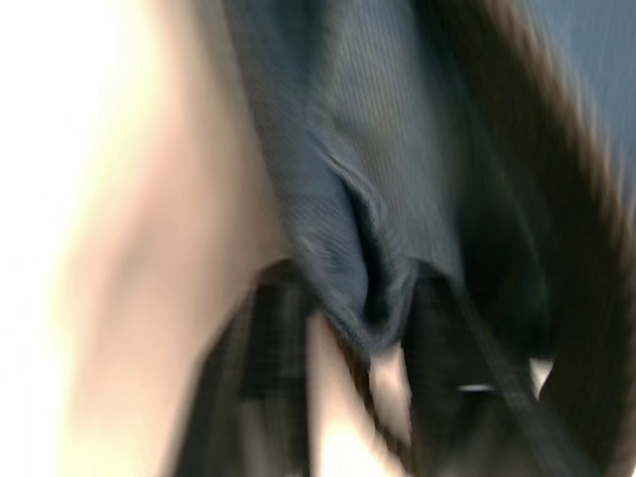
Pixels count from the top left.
(1) Order the spot at pixel column 151, row 221 and the spot at pixel column 503, row 367 by distance to the camera: which is closest?
Solution: the spot at pixel column 503, row 367
(2) How far is it from the spot at pixel column 196, row 402 over to the spot at pixel column 151, row 221?
Solution: 6.6 cm
(3) I want to know how far the spot at pixel column 474, row 318 is from the spot at pixel column 106, row 339.
Solution: 9.5 cm
(4) Where along the depth axis is the spot at pixel column 474, row 318, counting from the camera?
Solution: 7.0 cm
(5) What's the distance to the spot at pixel column 106, row 339 from the camera position?
Solution: 10.7 cm
